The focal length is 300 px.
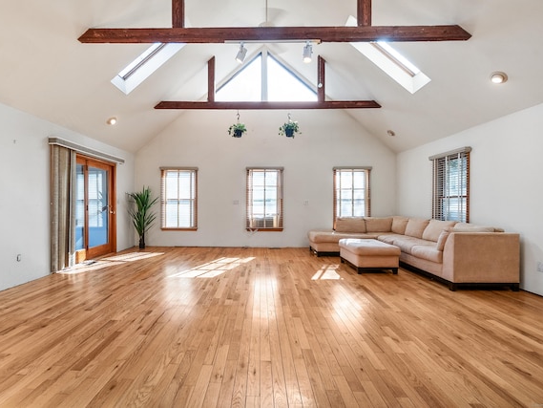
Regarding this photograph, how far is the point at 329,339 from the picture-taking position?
252cm

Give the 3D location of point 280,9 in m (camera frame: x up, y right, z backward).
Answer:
(3.44, 0.15, -5.30)

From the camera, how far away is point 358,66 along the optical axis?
567 cm

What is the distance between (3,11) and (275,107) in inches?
174

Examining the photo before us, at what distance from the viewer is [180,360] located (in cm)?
214

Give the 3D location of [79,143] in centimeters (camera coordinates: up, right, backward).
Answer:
(112, -356, -546)

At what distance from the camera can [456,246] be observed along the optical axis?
4.06m

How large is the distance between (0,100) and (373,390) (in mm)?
5138

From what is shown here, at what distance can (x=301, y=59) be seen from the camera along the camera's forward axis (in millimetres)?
6669

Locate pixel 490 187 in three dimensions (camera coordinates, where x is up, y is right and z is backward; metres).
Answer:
(0.25, 3.41, -4.76)

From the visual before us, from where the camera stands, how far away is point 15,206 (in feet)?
13.1

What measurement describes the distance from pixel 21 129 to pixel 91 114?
1.24 metres

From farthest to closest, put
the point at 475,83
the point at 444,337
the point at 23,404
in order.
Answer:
the point at 475,83
the point at 444,337
the point at 23,404

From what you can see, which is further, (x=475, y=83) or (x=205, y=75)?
(x=205, y=75)

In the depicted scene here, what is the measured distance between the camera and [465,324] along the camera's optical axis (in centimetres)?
290

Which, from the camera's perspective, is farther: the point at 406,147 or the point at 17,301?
the point at 406,147

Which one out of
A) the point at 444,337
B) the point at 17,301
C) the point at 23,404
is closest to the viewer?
the point at 23,404

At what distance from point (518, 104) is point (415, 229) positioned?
111 inches

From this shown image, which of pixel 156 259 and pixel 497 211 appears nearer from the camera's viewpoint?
pixel 497 211

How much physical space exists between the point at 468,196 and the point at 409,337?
3728 mm

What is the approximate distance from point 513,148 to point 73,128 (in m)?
7.01

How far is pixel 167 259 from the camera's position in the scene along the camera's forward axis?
598 cm

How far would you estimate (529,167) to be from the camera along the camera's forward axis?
13.4ft
